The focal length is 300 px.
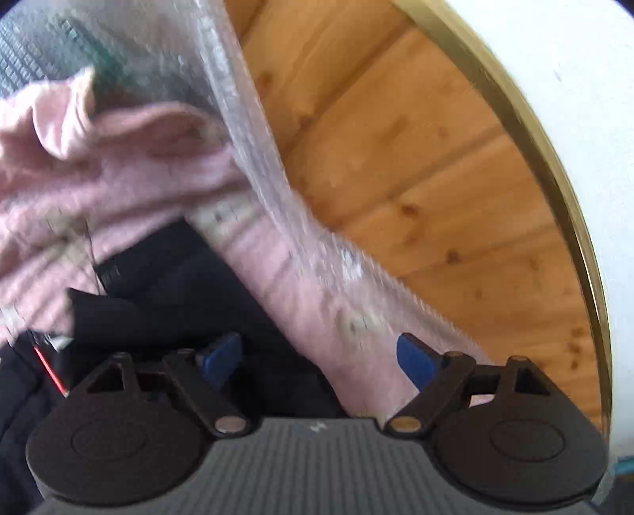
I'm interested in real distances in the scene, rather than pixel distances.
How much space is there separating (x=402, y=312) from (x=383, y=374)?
68 millimetres

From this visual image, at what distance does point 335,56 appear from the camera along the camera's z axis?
155 millimetres

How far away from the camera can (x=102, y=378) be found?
7.1 cm

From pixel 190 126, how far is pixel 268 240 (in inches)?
4.54

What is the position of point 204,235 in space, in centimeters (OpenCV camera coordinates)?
(-9.2, -2.5, 22.0)

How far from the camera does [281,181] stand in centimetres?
20.5

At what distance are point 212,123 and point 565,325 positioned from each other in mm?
384

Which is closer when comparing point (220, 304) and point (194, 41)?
point (194, 41)

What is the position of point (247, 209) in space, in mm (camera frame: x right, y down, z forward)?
(-62, -49, 244)

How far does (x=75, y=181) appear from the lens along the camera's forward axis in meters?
0.151

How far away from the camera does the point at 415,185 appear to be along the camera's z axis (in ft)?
0.687

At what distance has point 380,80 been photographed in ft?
0.513

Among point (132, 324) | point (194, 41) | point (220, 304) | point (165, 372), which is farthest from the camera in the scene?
point (220, 304)

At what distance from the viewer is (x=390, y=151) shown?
197mm

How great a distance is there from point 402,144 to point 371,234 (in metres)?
0.103

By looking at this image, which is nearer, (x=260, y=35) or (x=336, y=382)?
(x=260, y=35)

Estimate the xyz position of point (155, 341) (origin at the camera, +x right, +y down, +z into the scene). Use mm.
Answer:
(-113, 51, 175)

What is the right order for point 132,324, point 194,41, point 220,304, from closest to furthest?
point 194,41
point 132,324
point 220,304

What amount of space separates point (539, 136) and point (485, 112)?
1.55 inches

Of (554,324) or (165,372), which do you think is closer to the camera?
(165,372)

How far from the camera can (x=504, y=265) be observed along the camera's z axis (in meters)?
0.221

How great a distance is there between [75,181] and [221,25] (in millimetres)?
146

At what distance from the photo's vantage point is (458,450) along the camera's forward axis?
0.047 meters
